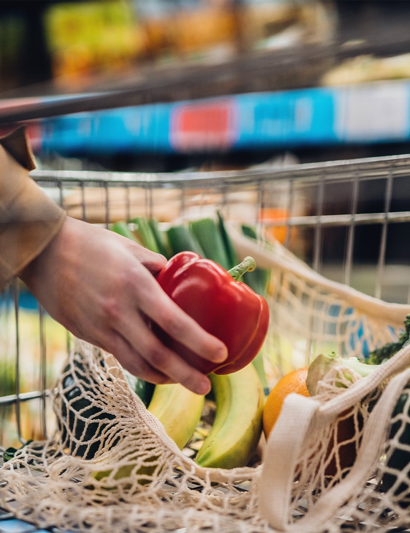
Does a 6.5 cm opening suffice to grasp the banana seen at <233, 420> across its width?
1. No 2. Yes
2. Yes
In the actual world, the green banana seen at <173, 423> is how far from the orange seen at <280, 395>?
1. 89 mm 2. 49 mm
1. 89 mm
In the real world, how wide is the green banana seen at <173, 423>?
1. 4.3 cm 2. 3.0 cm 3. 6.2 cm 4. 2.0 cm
1. 4.3 cm
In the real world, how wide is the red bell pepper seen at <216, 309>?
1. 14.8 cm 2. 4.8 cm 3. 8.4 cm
3. 8.4 cm
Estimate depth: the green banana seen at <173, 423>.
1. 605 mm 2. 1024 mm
1. 605 mm
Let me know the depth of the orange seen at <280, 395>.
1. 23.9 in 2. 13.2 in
1. 23.9 in
